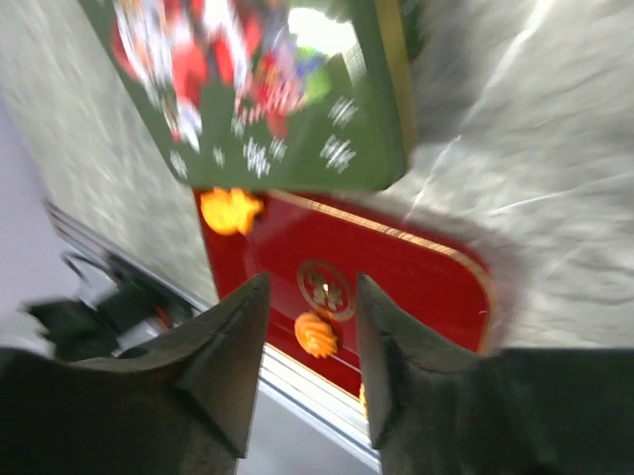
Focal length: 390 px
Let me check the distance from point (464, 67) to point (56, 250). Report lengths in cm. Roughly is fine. 78 centimeters
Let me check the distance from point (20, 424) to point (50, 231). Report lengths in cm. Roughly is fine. 80 centimeters
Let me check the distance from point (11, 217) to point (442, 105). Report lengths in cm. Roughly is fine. 72 centimeters
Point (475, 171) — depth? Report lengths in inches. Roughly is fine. 7 inches
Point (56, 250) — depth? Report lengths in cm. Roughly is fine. 71 centimeters
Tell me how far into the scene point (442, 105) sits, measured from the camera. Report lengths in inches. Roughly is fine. 7 inches
